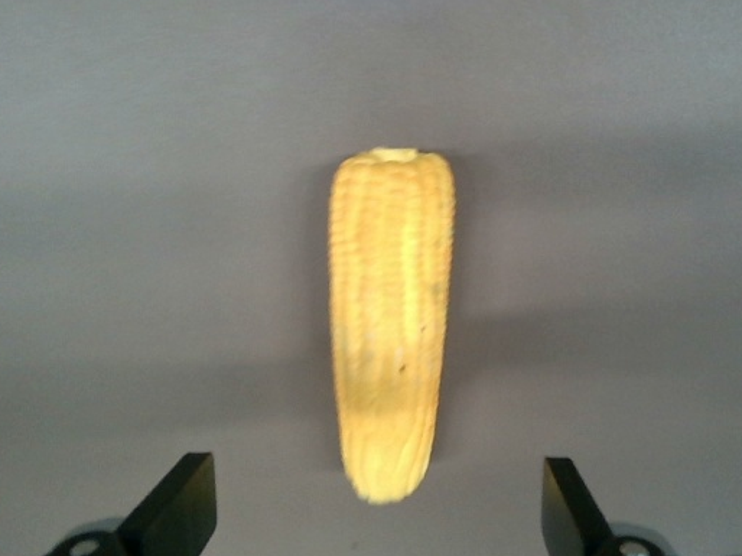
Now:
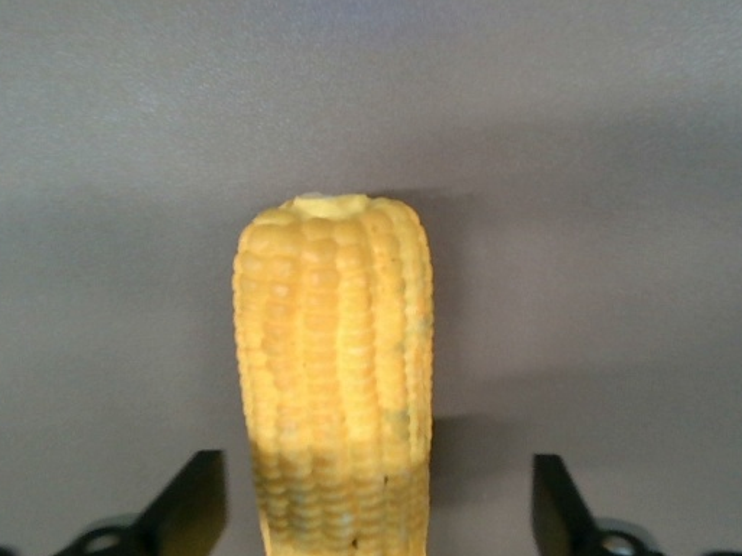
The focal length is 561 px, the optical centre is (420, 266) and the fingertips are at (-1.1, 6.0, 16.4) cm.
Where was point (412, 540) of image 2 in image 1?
[433, 376]
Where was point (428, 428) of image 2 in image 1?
[447, 305]
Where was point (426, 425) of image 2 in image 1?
[446, 301]
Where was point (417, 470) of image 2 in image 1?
[440, 327]
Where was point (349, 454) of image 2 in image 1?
[404, 310]
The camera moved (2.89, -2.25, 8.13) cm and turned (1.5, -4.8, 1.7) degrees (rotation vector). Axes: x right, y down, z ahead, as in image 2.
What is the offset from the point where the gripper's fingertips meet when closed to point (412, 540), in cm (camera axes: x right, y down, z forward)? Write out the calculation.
In image 1: (433, 376)
Lens distortion: small
Corrected for the turn = (433, 376) rotated by (-1.5, 4.8, -1.7) degrees = (484, 391)
Disparity in y = 391 - 540 = -149 px
Pixels from centre = 391 - 266 = 125 px
Depth = (focal length * move down - pixels from centre * move ahead) / disparity = (561 * (-2.25) - 125 * 8.13) / (-149) = (-1262.25 - 1016.25) / (-149) = -2278.5 / (-149) = 15.3 cm
Right of the camera = (x - centre x) * depth / focal length = (412 - 420) * 15.3 / 561 = -0.2 cm
Down from the camera = (y - centre y) * depth / focal length = (540 - 266) * 15.3 / 561 = 7.5 cm
Offset = (right, down, depth) - fingertips = (-0.2, 7.5, 15.3) - (-1.1, 6.0, 16.4) = (0.9, 1.5, -1.1) cm
If I closed now, would that point be between the fingertips? maybe
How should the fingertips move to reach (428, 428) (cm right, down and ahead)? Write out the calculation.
In image 1: (447, 305)
Lens distortion: small
Corrected for the turn = (447, 305) rotated by (-1.5, 4.8, -1.7) degrees = (496, 319)
Disparity in y = 319 - 428 = -109 px
Pixels from centre = 319 - 266 = 53 px
Depth = (focal length * move down - pixels from centre * move ahead) / disparity = (561 * (-2.25) - 53 * 8.13) / (-109) = (-1262.25 - 430.89) / (-109) = -1693.14 / (-109) = 15.5 cm
Right of the camera = (x - centre x) * depth / focal length = (428 - 420) * 15.5 / 561 = 0.2 cm
Down from the camera = (y - centre y) * depth / focal length = (428 - 266) * 15.5 / 561 = 4.5 cm
Offset = (right, down, depth) - fingertips = (0.2, 4.5, 15.5) - (-1.1, 6.0, 16.4) = (1.3, -1.5, -0.9) cm
If I closed now, would that point be between the fingertips? maybe
